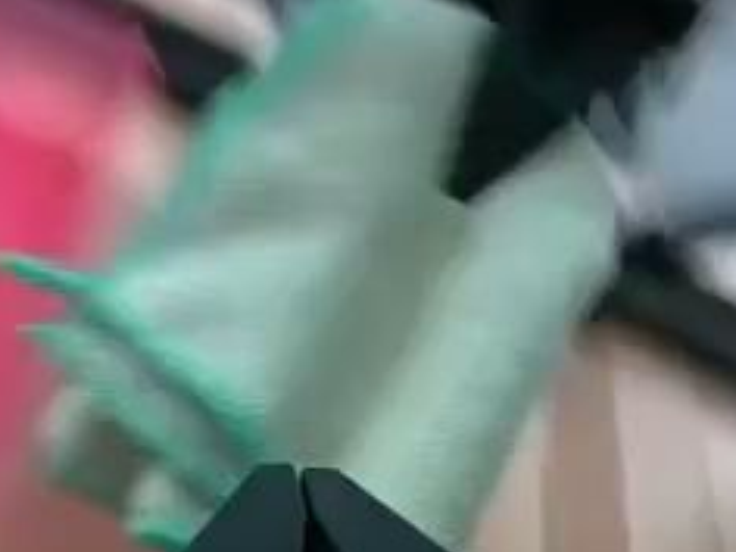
> Find the depth of the spot at (35, 82).
Close to 46 cm.
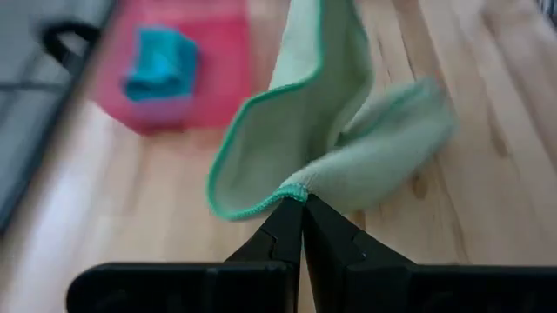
> Find the depth of the spot at (511, 252).
Close to 28 cm.
